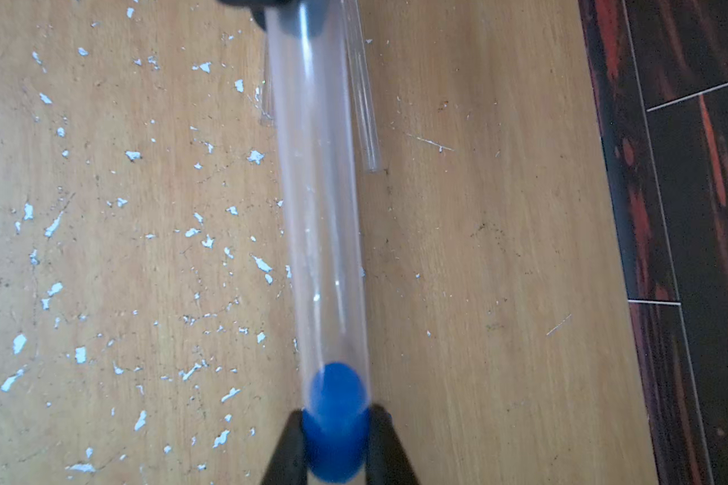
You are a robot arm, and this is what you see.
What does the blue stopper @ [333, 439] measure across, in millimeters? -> 15 millimeters
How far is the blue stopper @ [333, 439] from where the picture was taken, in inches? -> 3.3 inches
